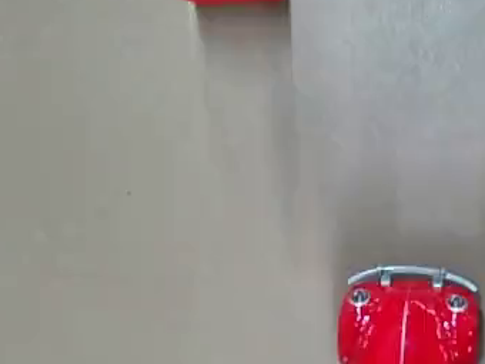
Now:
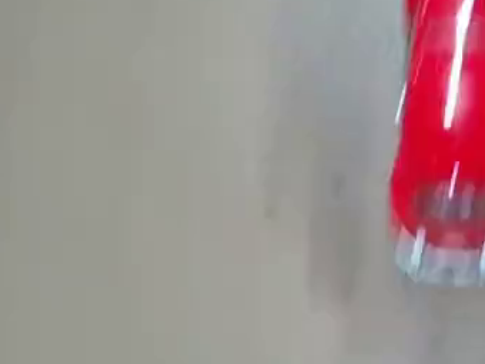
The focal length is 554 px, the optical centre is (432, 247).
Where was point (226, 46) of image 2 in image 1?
[132, 268]
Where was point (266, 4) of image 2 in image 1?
[169, 228]
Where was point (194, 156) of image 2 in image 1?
out of view
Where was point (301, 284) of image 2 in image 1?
out of view
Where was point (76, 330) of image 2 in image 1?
out of view
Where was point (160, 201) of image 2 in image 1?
out of view
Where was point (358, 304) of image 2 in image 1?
out of view
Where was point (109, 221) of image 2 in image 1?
out of view
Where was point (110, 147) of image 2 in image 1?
out of view
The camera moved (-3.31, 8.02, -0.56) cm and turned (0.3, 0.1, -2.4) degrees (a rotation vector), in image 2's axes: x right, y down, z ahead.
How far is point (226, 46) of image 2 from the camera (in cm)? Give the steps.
Match in image 1: (132, 268)
Lens distortion: small
Without the rotation = (132, 268) rotated by (-0.3, -0.1, 2.4) degrees = (130, 258)
Parallax in y = 258 - 46 = 212 px
Pixels from centre = 258 - 247 = 11 px
Depth = (focal length * move down - pixels from centre * move ahead) / parallax = (554 * 8.02 - 11 * (-0.56)) / 212 = (4443.08 - (-6.16)) / 212 = 4449.24 / 212 = 21.0 cm
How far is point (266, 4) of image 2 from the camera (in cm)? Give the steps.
Match in image 1: (169, 228)
Lens distortion: small
Without the rotation = (169, 228) rotated by (-0.3, -0.1, 2.4) degrees = (169, 220)
Parallax in y = 220 - 4 = 216 px
Pixels from centre = 220 - 247 = -27 px
Depth = (focal length * move down - pixels from centre * move ahead) / parallax = (554 * 8.02 - (-27) * (-0.56)) / 216 = (4443.08 - 15.12) / 216 = 4427.96 / 216 = 20.5 cm
